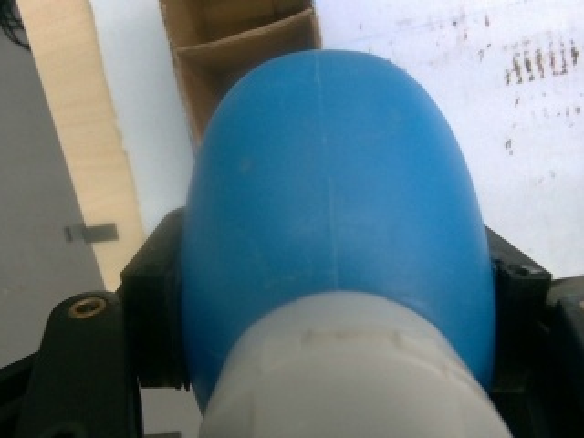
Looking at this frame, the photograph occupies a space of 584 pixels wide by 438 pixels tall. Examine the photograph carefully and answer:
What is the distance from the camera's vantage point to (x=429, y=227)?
0.073 m

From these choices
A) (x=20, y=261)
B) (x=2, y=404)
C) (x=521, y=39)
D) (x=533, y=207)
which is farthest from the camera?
(x=20, y=261)

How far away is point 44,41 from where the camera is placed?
0.423 m

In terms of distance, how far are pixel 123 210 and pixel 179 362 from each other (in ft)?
1.405

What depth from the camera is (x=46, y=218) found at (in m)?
1.102

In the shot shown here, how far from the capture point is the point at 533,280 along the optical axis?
7.6 cm

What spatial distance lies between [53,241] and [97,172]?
818 millimetres

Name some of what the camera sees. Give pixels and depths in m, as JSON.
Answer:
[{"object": "blue bottle", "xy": [329, 192], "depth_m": 0.071}, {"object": "box", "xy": [243, 42], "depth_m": 0.266}]

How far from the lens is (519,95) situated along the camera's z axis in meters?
0.418

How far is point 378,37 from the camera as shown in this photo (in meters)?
0.408

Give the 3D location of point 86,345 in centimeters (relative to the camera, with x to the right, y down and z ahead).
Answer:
(-3.2, 2.0, 6.1)

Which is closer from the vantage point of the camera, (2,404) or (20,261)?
(2,404)

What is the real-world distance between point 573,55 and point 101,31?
0.492m

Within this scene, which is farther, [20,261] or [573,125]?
[20,261]

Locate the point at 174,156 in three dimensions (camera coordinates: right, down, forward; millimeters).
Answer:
(-132, -71, 437)

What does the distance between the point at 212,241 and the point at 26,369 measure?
0.129ft

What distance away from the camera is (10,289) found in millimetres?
1151

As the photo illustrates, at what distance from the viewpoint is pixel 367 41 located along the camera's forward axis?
16.09 inches
